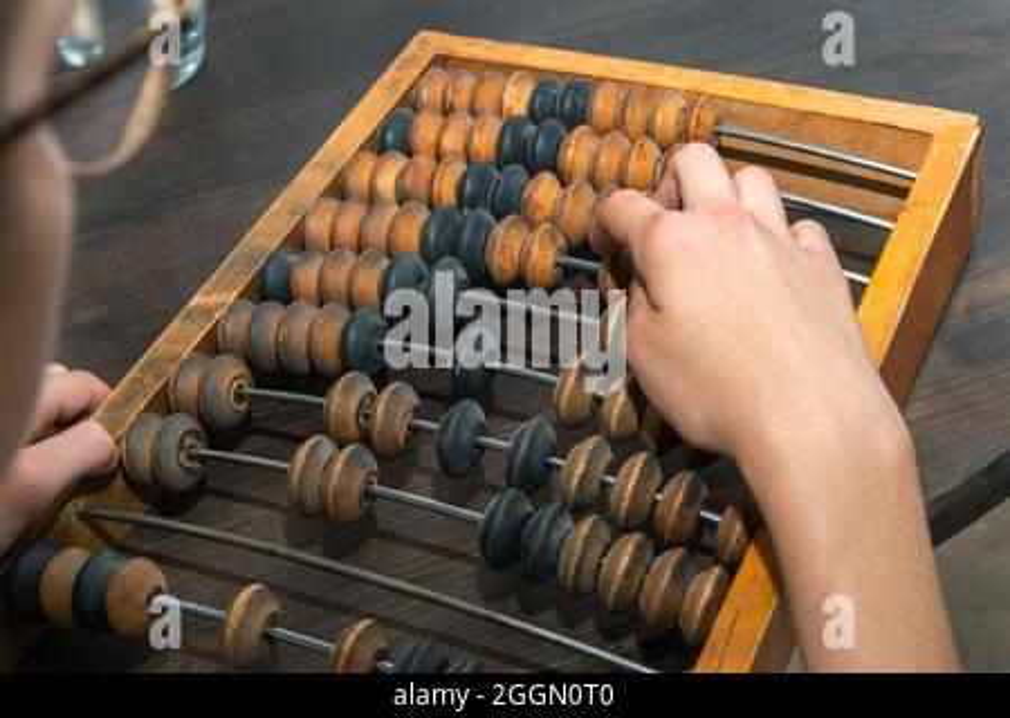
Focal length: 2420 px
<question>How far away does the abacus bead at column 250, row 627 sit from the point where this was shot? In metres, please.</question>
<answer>0.698 m</answer>
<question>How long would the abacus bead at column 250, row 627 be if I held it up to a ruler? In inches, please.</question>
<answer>1.0 in</answer>
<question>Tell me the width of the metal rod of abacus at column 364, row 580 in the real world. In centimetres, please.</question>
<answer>0.3 cm</answer>
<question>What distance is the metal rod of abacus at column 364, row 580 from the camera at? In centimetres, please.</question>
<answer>71.3 cm</answer>
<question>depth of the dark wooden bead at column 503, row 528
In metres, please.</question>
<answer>0.713 m</answer>
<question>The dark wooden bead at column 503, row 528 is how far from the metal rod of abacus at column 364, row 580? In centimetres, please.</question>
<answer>4.4 cm</answer>
